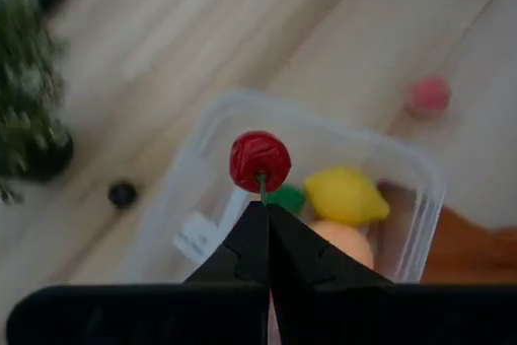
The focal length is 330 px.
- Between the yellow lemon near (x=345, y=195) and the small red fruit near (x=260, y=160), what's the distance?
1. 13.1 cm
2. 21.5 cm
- 1
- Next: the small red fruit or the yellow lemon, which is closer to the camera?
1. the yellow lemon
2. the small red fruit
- 2
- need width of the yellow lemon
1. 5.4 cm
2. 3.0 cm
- 1
